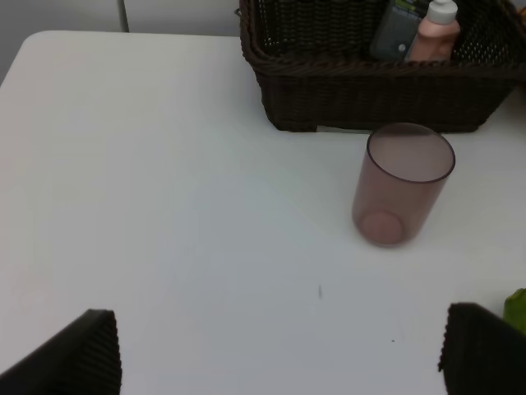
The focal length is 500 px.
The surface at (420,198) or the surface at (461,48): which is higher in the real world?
The surface at (420,198)
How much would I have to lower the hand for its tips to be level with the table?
24.8 centimetres
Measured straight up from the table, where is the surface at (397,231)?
2.8 centimetres
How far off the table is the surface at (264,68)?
9.2 centimetres
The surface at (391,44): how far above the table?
5.2 centimetres
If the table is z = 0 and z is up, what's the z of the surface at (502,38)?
7.8 centimetres
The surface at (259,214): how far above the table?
0.0 centimetres
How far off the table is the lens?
36.1 centimetres
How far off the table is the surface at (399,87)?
7.4 centimetres
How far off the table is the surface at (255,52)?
9.5 centimetres
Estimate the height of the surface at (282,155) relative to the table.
0.0 centimetres
